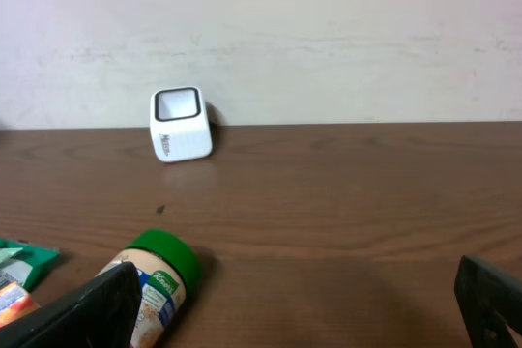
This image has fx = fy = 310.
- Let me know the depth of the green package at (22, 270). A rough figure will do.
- 30cm.
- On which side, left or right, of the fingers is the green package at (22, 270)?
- Left.
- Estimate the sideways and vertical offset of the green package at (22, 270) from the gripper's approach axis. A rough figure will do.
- Left: 26cm, down: 14cm.
